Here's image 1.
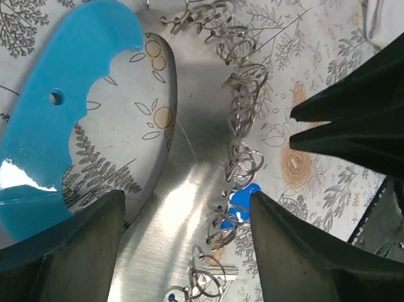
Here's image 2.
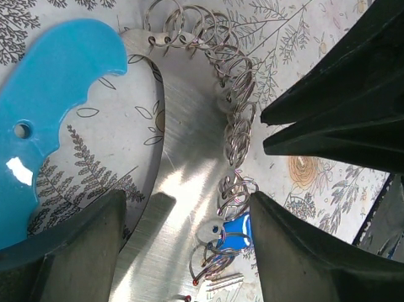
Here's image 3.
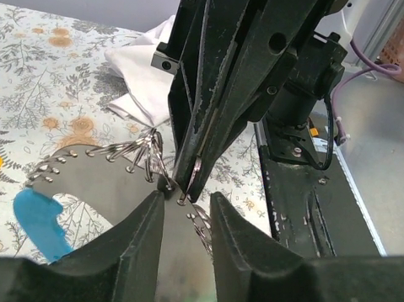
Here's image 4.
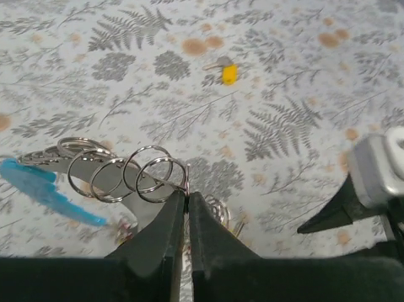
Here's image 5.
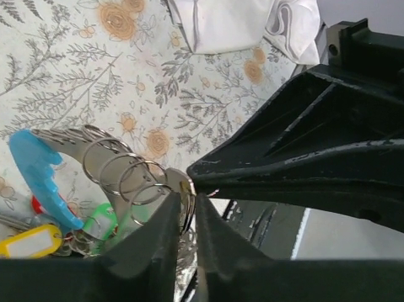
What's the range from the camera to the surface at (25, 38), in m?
The surface at (25, 38) sits about 0.285 metres away.
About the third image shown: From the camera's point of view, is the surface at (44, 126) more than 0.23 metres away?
Yes.
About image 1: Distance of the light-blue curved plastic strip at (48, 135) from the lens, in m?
I'd say 0.131 metres.
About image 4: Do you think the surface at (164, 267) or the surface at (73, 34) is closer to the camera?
The surface at (164, 267) is the nearer one.
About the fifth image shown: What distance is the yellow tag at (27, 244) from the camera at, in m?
0.234 metres.
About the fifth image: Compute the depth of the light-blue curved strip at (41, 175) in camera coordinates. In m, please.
0.201 metres, roughly.
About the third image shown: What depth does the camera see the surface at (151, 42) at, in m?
Looks like 0.543 metres.
